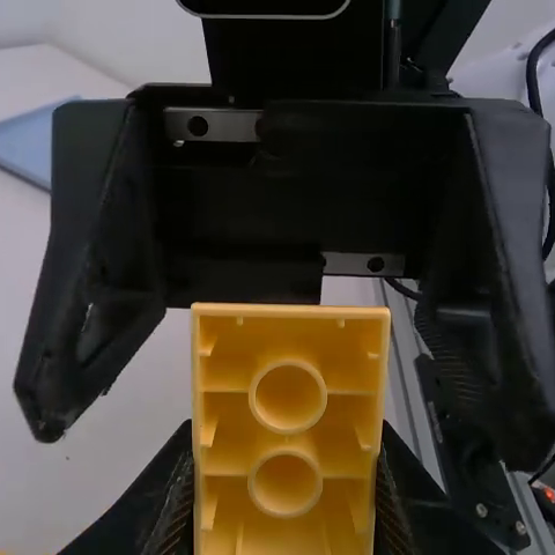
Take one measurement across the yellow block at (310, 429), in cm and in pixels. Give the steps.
Physical span ≈ 3.2 cm
Opposite edges: (193, 429), (380, 429)
Span in pixels = 380 − 193 = 187 px
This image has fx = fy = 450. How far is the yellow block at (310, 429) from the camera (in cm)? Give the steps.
Depth = focal length × physical span ÷ span in pixels = 450 × 3.2 ÷ 187 = 7.7 cm
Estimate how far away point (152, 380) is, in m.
0.362
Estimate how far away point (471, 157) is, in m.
0.105
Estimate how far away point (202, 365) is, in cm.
7.7
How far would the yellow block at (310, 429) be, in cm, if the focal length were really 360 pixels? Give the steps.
Depth = focal length × physical span ÷ span in pixels = 360 × 3.2 ÷ 187 = 6.2 cm
